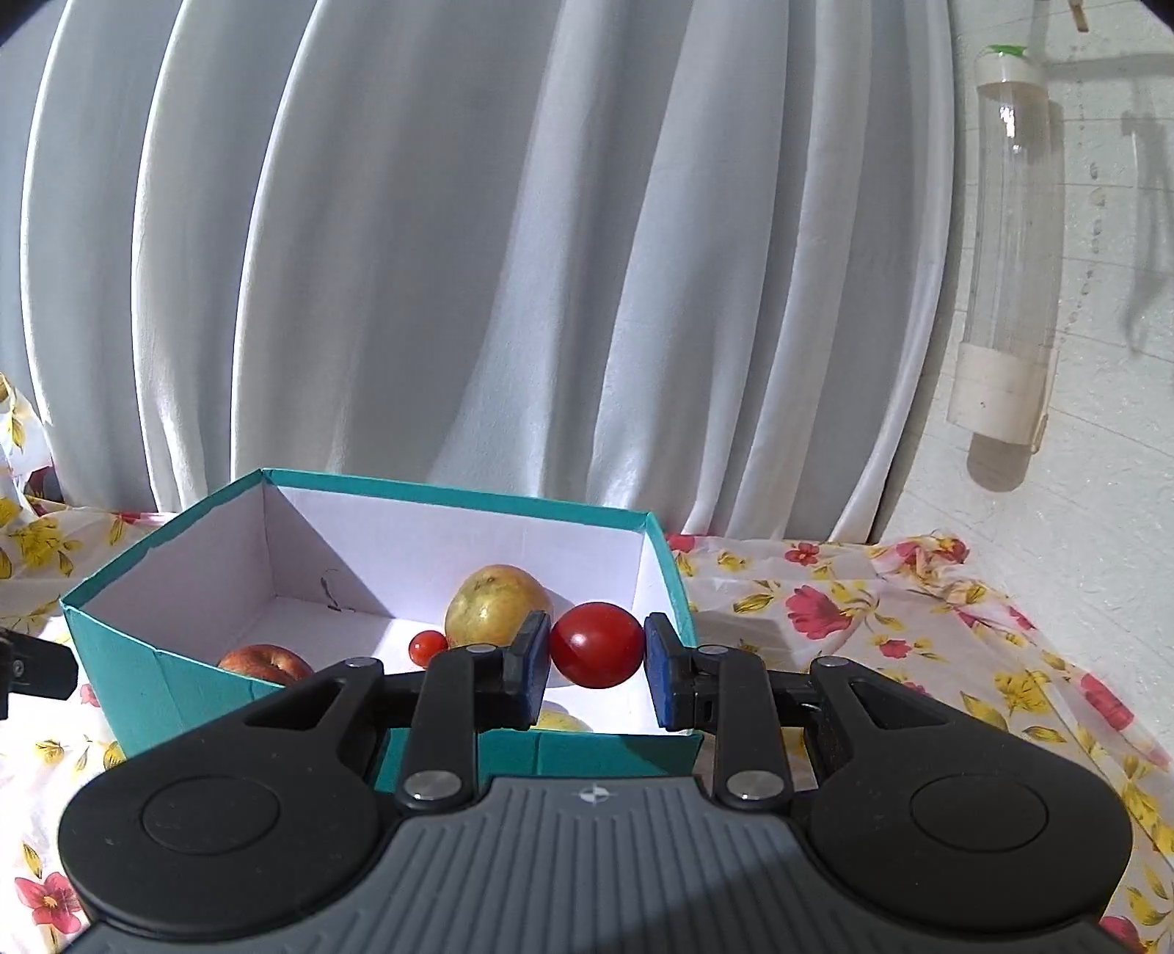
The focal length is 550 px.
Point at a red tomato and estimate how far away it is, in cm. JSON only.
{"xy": [597, 647], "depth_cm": 13.0}
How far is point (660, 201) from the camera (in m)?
0.435
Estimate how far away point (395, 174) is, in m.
0.384
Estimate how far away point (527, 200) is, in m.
0.424
